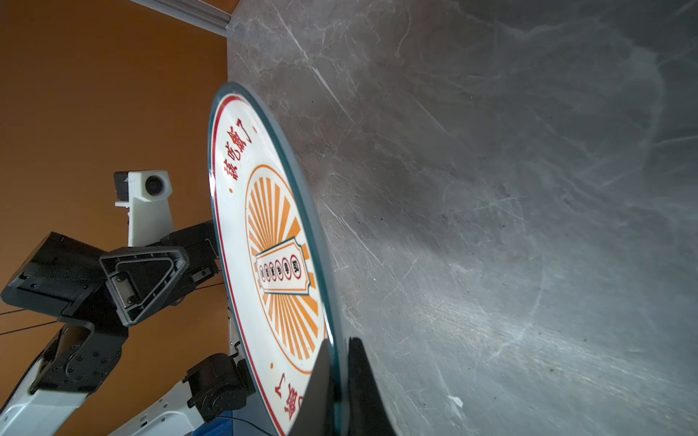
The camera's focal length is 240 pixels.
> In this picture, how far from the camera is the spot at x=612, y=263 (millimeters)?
147mm
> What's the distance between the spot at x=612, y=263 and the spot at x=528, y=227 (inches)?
1.8in
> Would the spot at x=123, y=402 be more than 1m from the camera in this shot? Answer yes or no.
no
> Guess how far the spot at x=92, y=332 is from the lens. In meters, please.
0.276m
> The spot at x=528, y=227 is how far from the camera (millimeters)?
178mm
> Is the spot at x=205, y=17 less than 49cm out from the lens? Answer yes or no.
no
